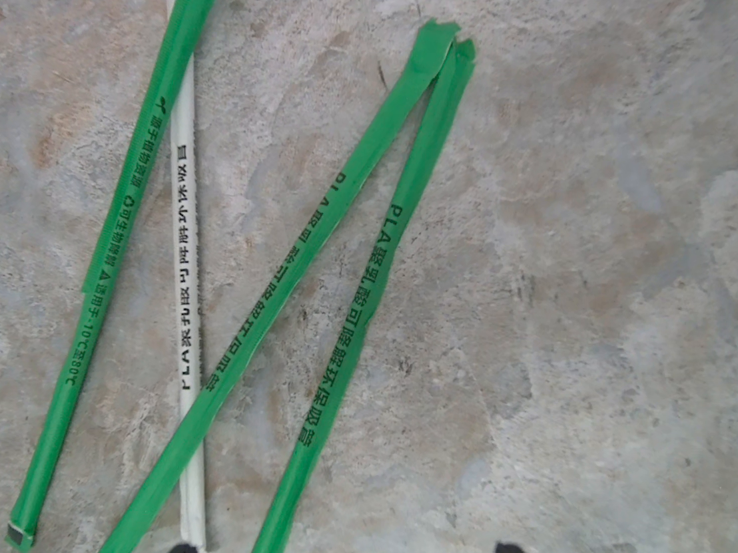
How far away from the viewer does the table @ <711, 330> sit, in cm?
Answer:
Depth: 15.8 cm.
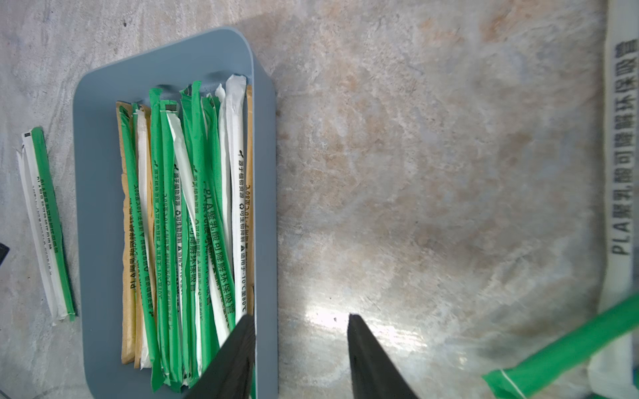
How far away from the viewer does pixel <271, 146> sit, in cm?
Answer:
Depth: 15.8 cm.
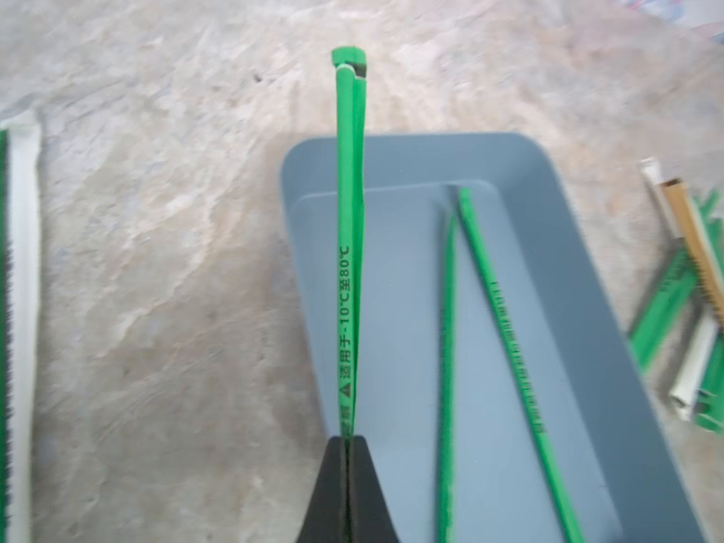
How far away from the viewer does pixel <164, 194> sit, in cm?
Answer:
Depth: 16.6 cm.
